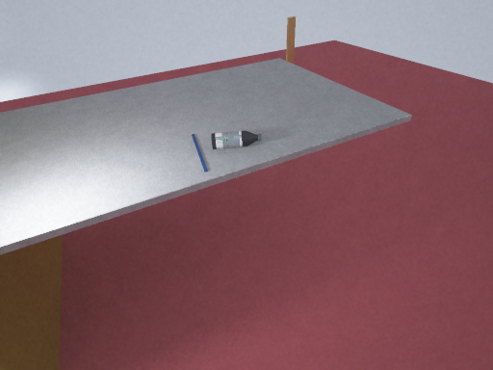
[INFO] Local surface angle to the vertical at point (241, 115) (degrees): 90
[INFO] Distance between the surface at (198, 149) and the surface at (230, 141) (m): 0.13
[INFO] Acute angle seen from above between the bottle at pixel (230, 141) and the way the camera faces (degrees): 88
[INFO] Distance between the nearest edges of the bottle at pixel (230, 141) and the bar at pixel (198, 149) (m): 0.05
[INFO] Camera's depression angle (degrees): 38
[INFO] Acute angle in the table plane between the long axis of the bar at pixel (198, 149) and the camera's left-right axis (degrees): 72
